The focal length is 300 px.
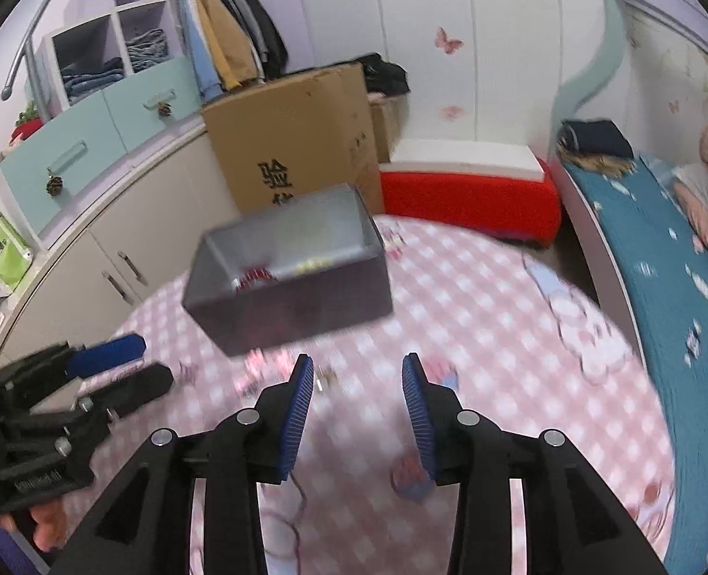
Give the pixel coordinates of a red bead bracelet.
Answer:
(255,274)

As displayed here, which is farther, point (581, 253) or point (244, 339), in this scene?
point (581, 253)

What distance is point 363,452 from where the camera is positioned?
160mm

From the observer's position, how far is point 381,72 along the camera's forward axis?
0.903 metres

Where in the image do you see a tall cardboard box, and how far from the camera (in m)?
[300,135], 0.721 m

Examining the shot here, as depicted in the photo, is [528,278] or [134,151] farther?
[134,151]

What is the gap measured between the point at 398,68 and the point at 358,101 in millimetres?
367

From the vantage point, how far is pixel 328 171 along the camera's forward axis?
797 millimetres

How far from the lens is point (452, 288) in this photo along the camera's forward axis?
234 mm

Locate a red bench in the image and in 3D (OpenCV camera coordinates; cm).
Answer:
[468, 197], at (46.0, -36.3, 109.5)

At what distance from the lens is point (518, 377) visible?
0.561ft

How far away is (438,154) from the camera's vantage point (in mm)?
1130

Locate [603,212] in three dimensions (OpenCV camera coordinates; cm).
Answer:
(80.6, -24.4, 67.9)

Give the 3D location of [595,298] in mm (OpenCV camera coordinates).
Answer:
(999, 46, 926)

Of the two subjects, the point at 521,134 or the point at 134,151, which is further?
the point at 521,134

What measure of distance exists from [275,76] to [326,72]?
63.5 cm

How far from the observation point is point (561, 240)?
118.9 centimetres

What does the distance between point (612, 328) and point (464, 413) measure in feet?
0.659

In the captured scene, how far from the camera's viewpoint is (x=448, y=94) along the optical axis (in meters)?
1.096

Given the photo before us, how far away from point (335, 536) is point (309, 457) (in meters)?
0.055
